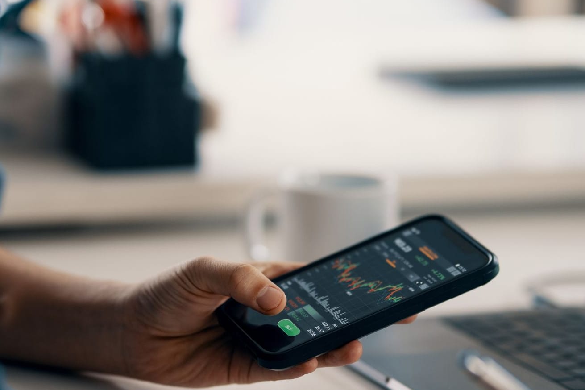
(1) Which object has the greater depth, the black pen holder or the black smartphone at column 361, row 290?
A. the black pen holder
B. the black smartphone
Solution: A
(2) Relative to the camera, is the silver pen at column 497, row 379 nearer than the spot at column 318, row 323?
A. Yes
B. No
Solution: A
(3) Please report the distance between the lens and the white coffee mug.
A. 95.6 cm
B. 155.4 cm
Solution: A
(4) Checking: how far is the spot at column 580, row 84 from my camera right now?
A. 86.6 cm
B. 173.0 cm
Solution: B
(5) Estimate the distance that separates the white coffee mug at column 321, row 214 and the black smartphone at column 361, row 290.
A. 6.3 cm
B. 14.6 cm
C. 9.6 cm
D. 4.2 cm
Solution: B
